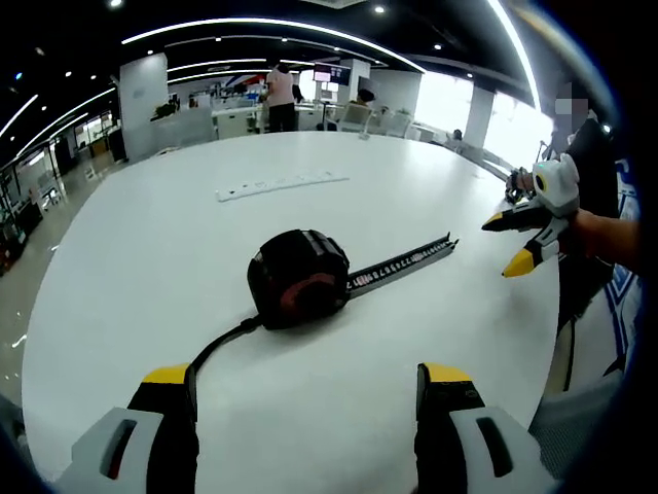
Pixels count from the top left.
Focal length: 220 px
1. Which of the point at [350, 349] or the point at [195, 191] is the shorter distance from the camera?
the point at [350, 349]
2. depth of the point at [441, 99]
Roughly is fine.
3699 millimeters
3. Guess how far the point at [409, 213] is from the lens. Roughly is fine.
393 millimeters
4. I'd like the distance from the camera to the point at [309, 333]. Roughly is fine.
200 millimeters
